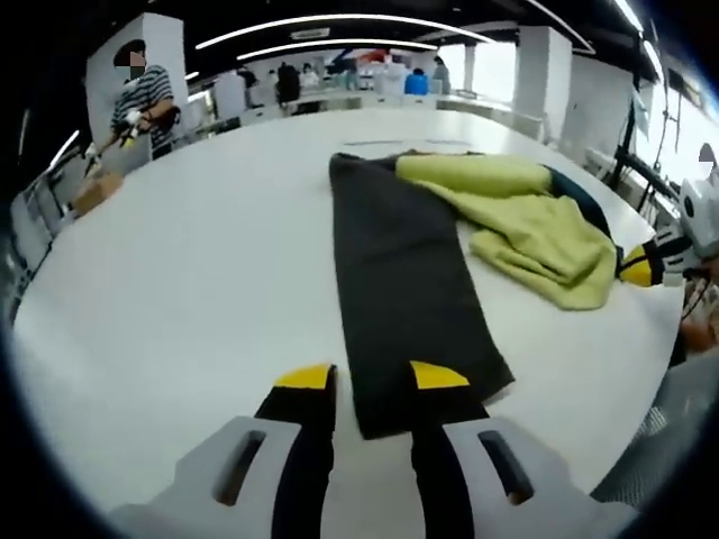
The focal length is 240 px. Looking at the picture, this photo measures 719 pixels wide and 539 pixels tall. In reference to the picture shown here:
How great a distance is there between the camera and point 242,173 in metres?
0.36

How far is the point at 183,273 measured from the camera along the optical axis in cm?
19.1

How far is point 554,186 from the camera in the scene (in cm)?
25.0

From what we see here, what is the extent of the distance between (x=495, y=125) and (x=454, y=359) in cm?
100.2

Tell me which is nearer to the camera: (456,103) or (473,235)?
(473,235)

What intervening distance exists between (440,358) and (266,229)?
0.666 feet

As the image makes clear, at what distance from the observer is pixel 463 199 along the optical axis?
238 millimetres

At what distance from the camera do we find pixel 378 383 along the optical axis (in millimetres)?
117

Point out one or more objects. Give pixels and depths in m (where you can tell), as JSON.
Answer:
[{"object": "yellow-green garment", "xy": [528, 225], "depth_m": 0.203}, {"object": "white round table", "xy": [180, 292], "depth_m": 0.175}, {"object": "long dark grey garment", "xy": [404, 281], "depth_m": 0.167}, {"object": "striped shirt", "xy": [140, 99]}]

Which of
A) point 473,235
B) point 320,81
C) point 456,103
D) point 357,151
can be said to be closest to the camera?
point 473,235

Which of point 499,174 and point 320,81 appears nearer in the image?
point 499,174

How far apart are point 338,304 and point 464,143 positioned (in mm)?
496

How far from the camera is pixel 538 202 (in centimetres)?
23.6

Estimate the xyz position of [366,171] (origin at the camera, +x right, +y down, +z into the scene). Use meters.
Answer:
(-0.003, -0.111, 0.268)

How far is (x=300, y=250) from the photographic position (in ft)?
0.67

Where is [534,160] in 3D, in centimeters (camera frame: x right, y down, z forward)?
(40.2, -25.5, 43.7)

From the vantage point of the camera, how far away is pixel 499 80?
120.64 inches

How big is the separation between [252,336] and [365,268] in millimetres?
97
